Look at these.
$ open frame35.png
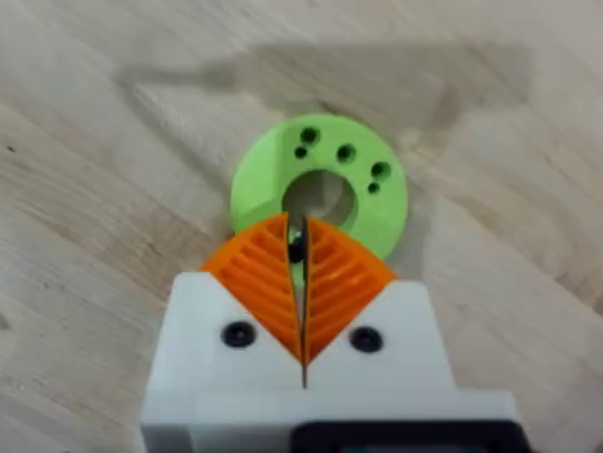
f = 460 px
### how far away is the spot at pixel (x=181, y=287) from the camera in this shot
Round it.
about 0.15 meters

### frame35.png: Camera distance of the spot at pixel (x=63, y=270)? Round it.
about 0.25 meters

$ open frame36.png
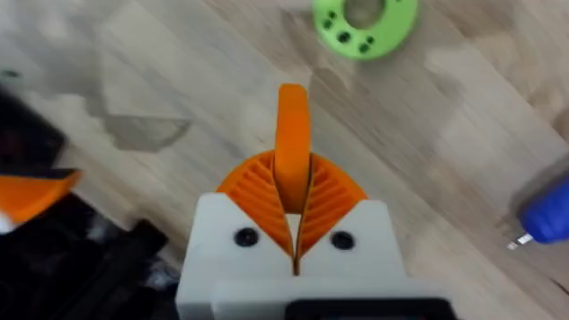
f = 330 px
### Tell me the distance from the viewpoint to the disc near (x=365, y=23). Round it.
about 0.31 meters

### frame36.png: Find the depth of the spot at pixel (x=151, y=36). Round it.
about 0.35 meters

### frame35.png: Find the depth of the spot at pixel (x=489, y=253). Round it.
about 0.27 meters

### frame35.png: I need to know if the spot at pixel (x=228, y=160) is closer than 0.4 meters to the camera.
yes

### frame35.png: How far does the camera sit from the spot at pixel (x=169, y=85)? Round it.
about 0.23 meters

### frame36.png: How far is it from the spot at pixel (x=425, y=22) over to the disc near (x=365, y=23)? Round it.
about 0.06 meters

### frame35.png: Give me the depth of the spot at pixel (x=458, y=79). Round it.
about 0.24 meters

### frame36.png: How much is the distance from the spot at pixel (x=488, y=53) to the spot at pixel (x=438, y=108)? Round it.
about 0.07 meters

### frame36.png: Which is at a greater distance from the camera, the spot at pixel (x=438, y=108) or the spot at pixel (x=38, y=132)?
the spot at pixel (x=38, y=132)

